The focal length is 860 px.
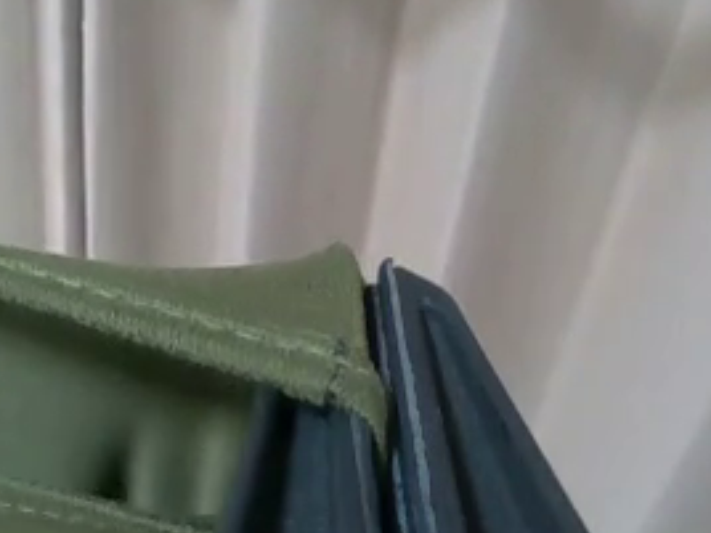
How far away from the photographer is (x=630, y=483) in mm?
768

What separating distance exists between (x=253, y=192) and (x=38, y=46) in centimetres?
24.6

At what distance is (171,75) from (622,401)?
0.47m

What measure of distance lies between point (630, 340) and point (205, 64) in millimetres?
418

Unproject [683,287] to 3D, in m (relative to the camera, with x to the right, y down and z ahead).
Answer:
(0.245, 0.017, 0.667)

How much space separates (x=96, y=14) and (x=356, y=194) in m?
0.25

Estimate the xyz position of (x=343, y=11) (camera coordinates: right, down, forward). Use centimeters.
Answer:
(-0.9, -18.3, 63.8)

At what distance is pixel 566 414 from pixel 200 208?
382 mm

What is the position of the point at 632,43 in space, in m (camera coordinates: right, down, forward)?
(0.181, -0.145, 0.590)

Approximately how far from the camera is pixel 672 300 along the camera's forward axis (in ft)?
2.22

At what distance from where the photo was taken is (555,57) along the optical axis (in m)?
0.62

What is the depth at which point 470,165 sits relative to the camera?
0.69 meters

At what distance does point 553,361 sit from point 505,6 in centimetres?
28.5

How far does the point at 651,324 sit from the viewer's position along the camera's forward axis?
0.69 meters

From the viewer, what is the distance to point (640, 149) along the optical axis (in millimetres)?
628

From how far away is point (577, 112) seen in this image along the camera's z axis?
24.58 inches

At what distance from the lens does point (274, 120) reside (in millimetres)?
678

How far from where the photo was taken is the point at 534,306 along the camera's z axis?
70.4 cm
